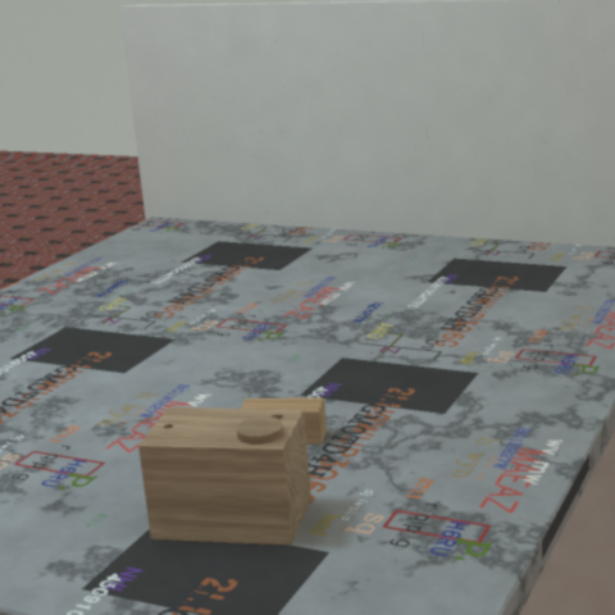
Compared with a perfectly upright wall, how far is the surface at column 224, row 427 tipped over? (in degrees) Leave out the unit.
90
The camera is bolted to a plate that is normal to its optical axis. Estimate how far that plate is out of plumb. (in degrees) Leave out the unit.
19
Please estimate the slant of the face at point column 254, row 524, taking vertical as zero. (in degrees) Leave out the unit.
0
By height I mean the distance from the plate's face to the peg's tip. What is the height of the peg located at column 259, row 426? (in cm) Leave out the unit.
0.7
